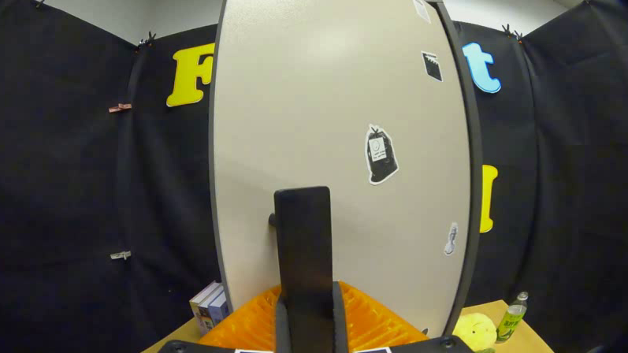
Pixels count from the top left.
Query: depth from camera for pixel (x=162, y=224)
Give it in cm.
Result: Around 86.0 cm
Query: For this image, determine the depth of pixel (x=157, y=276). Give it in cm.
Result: Around 84.3 cm
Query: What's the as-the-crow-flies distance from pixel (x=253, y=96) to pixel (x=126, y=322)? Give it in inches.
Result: Around 45.5 in
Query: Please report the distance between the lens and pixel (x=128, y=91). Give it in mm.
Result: Around 888 mm
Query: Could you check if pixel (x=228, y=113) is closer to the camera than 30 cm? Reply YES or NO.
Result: YES
